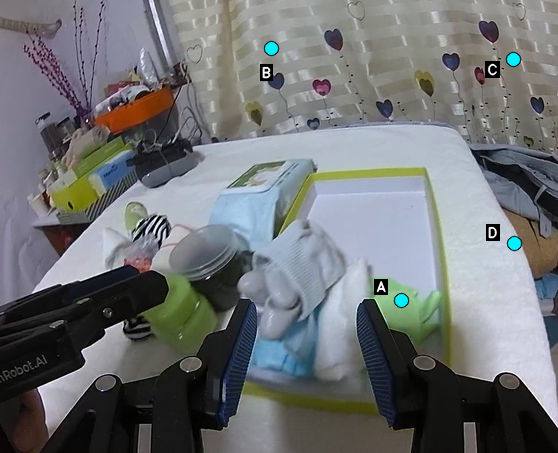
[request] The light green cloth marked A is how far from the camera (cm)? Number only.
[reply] 20.4
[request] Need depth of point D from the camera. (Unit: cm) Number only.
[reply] 22.7
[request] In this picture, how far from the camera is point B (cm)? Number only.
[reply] 68.0
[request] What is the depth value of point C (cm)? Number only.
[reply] 48.8
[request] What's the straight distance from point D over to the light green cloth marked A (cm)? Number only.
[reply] 15.1
